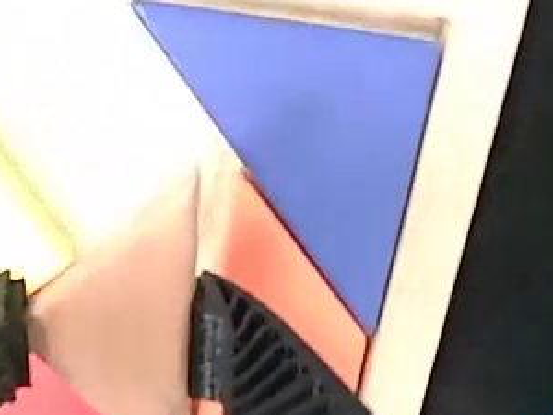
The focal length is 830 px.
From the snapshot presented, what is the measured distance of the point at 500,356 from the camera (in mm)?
156

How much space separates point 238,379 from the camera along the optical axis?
108 mm

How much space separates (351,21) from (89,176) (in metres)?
0.051

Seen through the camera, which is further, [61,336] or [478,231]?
[478,231]

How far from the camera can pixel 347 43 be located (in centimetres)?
13.7

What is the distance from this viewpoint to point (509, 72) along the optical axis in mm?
143

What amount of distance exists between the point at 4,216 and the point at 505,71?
0.280 ft

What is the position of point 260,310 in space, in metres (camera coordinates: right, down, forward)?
(-0.002, 0.015, 0.120)

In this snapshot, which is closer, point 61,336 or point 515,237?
point 61,336

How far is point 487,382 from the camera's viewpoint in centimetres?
15.7

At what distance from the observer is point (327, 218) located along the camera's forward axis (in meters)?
0.143

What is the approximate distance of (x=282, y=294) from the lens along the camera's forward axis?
0.146 metres

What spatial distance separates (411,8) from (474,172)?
0.093ft

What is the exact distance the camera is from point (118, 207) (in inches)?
5.68

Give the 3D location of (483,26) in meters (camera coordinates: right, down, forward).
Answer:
(0.032, -0.028, 0.138)

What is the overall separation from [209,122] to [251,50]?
0.57 inches

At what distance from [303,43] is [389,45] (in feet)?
0.045

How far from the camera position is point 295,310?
147mm

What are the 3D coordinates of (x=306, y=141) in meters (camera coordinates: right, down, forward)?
(0.005, -0.011, 0.140)

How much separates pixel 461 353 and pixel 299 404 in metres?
0.059
